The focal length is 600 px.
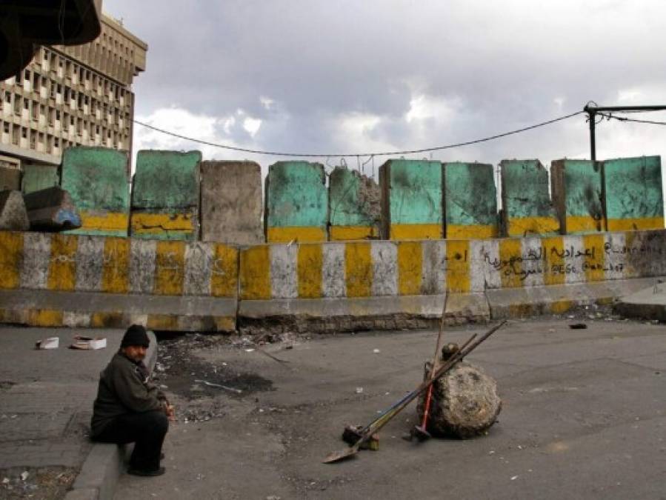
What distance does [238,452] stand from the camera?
13.6 ft

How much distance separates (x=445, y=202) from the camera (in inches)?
422

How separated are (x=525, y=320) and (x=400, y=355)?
131 inches

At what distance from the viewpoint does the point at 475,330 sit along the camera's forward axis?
888 centimetres

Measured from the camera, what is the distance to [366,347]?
7.87 metres

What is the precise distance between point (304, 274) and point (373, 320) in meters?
1.27

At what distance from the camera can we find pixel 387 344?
8.02 m

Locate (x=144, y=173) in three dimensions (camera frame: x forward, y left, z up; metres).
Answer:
(10.10, 3.18, 1.29)

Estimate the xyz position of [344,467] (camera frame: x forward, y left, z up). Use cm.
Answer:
(387, -7, -140)

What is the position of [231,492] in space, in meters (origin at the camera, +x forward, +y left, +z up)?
(3.49, 0.59, -1.41)

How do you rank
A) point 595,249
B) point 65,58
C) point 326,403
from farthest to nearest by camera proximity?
point 65,58, point 595,249, point 326,403

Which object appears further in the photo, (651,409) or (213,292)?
(213,292)

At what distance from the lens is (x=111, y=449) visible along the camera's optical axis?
11.6ft

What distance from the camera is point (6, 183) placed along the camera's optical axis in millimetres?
10445

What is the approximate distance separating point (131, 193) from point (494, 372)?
22.3ft

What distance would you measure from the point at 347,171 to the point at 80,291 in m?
4.73

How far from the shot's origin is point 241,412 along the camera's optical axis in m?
5.12

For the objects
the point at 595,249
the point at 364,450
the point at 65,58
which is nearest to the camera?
the point at 364,450

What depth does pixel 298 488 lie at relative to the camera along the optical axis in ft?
11.6

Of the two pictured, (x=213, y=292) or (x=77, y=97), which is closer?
(x=213, y=292)

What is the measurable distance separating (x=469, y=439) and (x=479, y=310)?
213 inches

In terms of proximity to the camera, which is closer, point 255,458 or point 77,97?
point 255,458

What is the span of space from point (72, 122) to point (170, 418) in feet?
214
